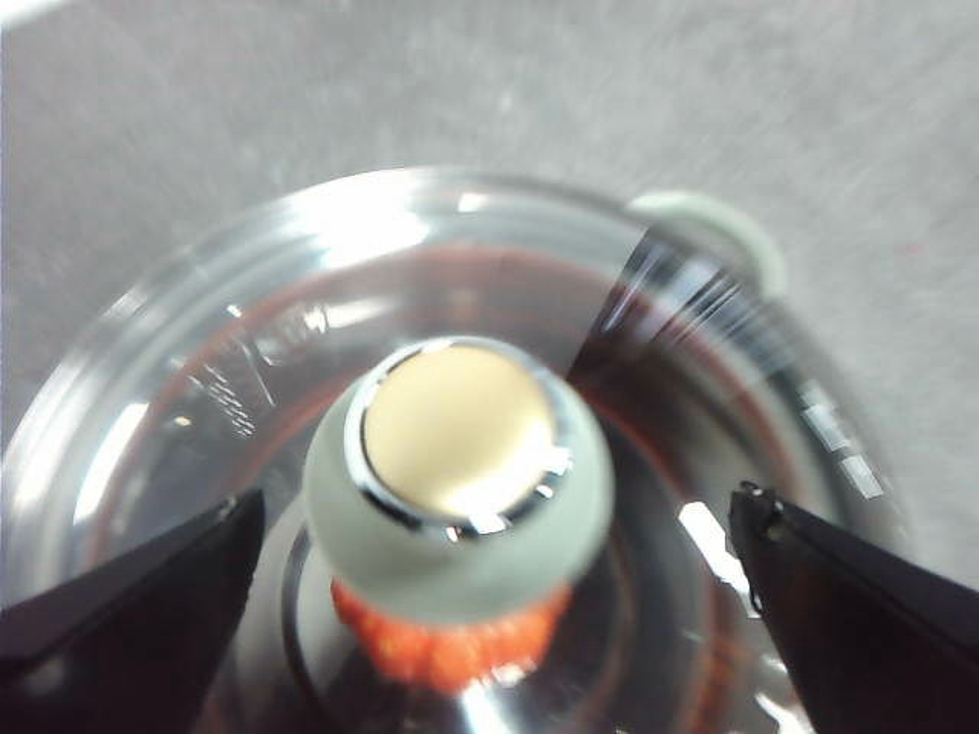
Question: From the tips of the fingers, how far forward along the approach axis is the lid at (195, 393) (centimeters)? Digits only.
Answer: 9.5

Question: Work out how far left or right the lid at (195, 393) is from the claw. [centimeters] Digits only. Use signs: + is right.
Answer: -9.9

